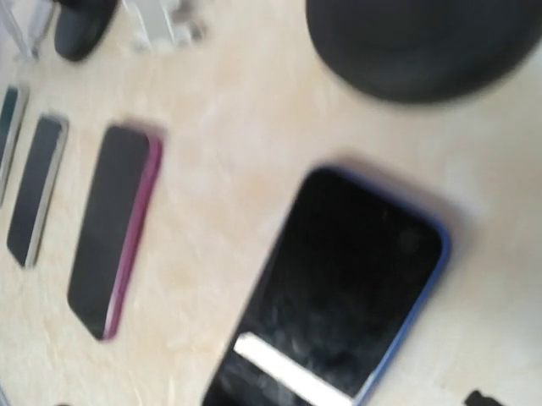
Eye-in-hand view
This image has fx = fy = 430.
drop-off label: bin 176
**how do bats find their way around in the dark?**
most bats use echolocation, making sounds and listening for the echoes.

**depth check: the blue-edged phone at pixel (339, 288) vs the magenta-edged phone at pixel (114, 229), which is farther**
The magenta-edged phone is the more distant one.

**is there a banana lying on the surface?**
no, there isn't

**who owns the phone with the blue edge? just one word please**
unknown

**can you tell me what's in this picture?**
it's a blurry shot of several phones lying on a pale, mottled surface, with a dark rounded object at the top and a few other bits near the edges.

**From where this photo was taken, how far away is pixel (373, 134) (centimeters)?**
17.7 cm from the camera.

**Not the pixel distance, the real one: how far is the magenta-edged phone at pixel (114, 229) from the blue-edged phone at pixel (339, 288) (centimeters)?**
Best guess: 17.0 cm.

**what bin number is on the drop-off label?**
bin 176

